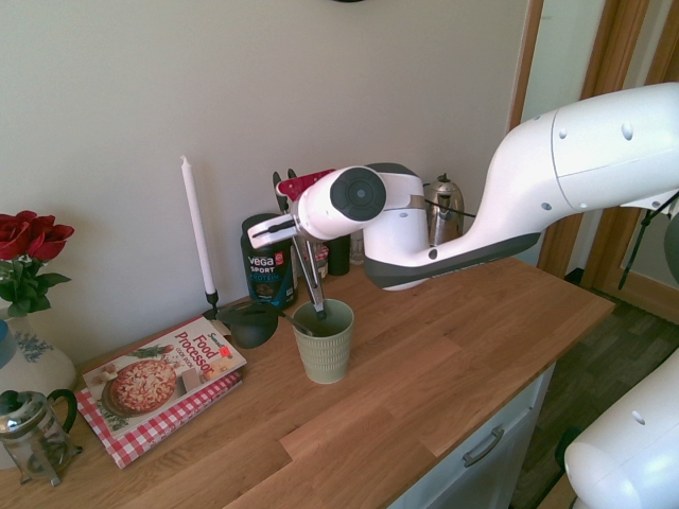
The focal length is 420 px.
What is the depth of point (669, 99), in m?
0.354
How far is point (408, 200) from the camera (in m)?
0.587
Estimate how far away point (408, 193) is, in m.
0.587
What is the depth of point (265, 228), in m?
0.647
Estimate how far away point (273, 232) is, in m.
0.650
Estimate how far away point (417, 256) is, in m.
0.568
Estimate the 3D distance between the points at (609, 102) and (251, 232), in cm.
51.2
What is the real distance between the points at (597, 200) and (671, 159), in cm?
7.1
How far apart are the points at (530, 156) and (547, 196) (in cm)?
4.4
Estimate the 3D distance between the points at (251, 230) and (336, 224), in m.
0.208
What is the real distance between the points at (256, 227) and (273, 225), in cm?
3.0
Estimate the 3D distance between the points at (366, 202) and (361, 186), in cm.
2.1
